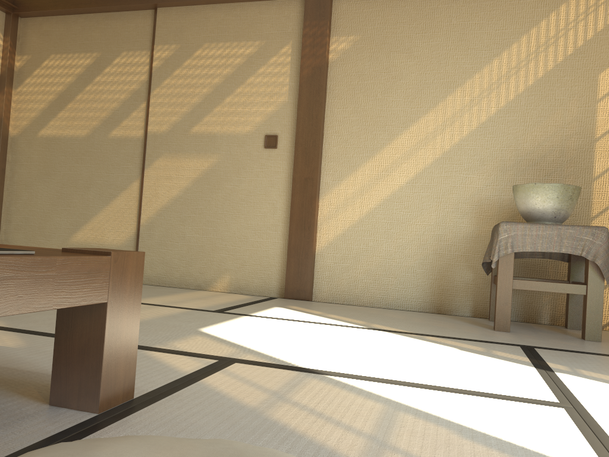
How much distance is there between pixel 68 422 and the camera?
1070mm

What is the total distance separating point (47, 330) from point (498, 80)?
305 cm

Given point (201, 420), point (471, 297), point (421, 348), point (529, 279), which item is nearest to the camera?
point (201, 420)

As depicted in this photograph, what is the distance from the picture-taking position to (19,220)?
4.57 m

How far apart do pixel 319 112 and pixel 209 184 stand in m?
1.02

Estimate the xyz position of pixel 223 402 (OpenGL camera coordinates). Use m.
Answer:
(-0.20, -0.42, -1.27)

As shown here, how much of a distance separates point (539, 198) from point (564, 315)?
91 centimetres

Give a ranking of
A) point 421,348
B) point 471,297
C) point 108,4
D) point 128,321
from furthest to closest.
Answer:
point 108,4
point 471,297
point 421,348
point 128,321

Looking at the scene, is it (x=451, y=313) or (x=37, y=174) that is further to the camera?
(x=37, y=174)

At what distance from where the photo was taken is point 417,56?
12.0 ft

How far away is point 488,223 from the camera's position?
3490mm

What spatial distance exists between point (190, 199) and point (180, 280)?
0.63 meters

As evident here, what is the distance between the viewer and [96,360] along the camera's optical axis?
44.9 inches

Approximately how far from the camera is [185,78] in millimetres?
4165

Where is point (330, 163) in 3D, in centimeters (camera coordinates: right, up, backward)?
(19, 47, -380)

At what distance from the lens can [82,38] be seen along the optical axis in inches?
176

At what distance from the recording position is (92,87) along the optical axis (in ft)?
14.5

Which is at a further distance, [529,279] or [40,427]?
[529,279]

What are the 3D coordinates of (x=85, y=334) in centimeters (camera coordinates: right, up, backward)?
(-48, -23, -115)

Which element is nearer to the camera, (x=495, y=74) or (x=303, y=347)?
(x=303, y=347)

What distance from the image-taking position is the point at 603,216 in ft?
10.8

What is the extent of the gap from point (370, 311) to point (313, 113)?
146cm

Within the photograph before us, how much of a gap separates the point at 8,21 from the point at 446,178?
13.0ft
